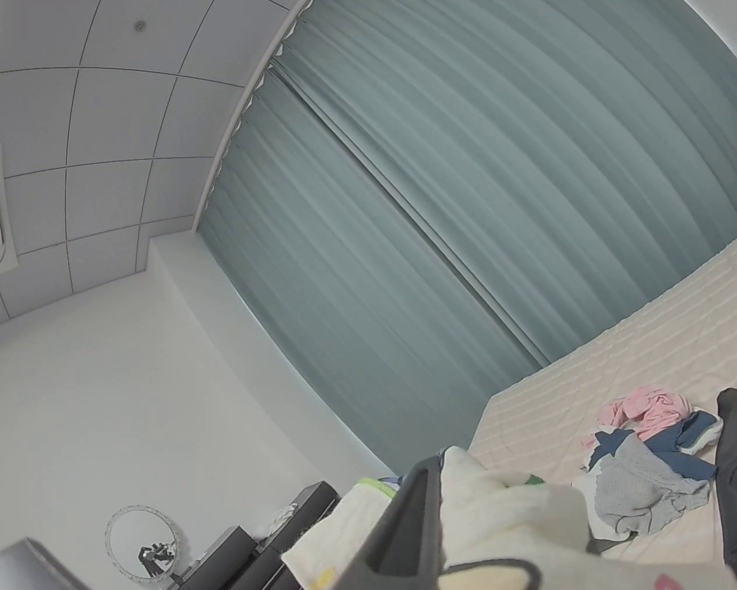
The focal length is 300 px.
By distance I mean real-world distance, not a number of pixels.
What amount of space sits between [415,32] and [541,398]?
1.819 metres

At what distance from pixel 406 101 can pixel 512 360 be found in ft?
4.852

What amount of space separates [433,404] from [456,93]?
1.789 meters

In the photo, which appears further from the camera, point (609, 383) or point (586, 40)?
point (586, 40)

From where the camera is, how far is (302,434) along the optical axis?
2.155 metres

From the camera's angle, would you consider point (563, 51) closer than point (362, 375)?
Yes

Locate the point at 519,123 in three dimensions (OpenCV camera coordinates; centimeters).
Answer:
(64.3, -78.1, 113.0)

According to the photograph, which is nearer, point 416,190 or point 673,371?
point 673,371

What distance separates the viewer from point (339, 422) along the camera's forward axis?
235.5 centimetres

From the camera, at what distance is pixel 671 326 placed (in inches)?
24.38

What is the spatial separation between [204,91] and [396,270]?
173.6cm

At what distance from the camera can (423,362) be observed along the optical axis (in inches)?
70.51

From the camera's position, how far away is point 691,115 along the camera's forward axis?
26.79 inches

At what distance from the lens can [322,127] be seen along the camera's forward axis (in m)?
1.699

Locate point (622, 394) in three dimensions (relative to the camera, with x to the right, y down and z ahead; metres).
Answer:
(0.688, 0.280, 0.617)

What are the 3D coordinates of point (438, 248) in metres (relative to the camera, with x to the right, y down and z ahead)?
(0.354, -0.243, 1.514)

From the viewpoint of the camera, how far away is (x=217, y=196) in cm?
243.5

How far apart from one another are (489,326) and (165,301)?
2606 mm

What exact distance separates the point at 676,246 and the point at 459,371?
131.3 centimetres

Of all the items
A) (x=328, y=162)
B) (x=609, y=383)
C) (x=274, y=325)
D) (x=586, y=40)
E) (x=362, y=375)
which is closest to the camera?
(x=609, y=383)

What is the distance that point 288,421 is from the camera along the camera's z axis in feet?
7.101

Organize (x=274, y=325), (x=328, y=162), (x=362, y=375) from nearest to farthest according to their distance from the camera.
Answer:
(x=328, y=162), (x=362, y=375), (x=274, y=325)

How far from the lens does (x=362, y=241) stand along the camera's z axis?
1771 millimetres
